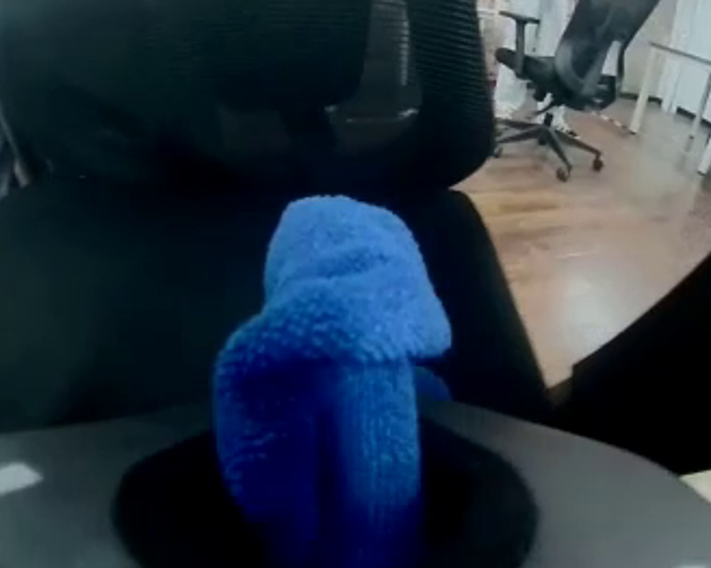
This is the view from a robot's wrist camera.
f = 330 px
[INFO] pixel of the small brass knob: no small brass knob visible
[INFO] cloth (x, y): column 332, row 369
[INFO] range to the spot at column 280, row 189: 28 centimetres
